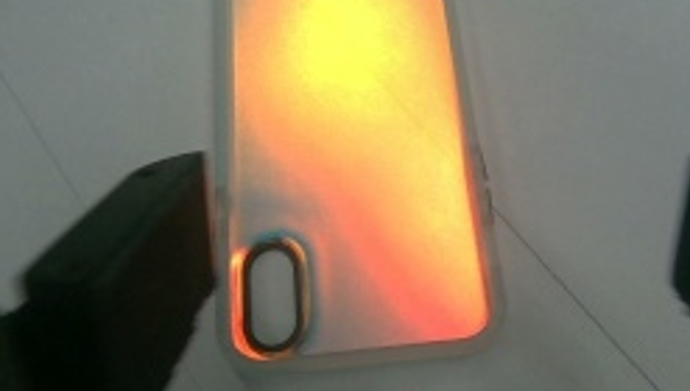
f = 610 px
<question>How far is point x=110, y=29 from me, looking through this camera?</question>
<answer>7.9 inches.</answer>
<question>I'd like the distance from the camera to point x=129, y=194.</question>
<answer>3.5 inches.</answer>
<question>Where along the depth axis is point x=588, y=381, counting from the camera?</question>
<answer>6.1 inches.</answer>
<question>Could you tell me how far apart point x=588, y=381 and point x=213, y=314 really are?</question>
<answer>4.0 inches.</answer>
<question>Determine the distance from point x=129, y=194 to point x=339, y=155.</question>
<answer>3.8 inches.</answer>
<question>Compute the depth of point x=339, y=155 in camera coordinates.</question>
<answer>7.1 inches.</answer>
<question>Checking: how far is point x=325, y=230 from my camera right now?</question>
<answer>6.8 inches.</answer>
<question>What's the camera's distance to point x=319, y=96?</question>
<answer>7.3 inches.</answer>
